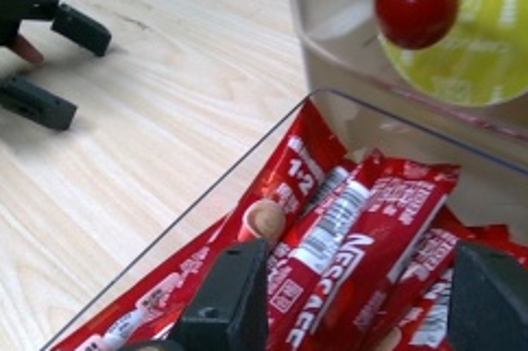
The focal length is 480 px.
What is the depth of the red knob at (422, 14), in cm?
9.8
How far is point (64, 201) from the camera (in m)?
0.28
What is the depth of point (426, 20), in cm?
9.4
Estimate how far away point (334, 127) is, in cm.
18.6
